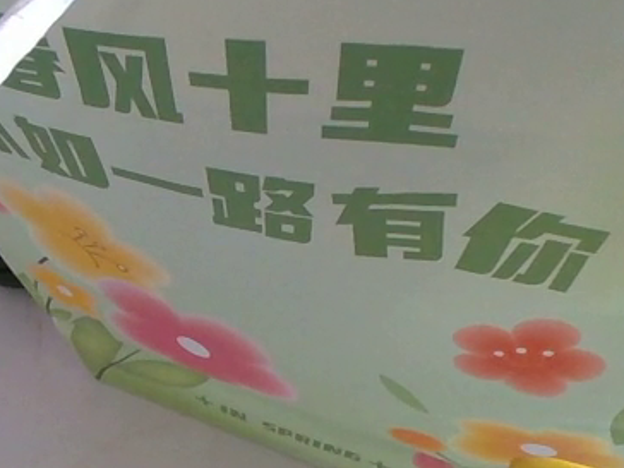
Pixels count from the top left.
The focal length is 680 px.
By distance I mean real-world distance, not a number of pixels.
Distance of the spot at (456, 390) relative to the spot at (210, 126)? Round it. 9 cm
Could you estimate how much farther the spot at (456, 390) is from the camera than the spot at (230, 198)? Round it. 3 cm
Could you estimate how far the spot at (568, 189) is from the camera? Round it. 11 cm
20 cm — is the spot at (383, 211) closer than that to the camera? yes
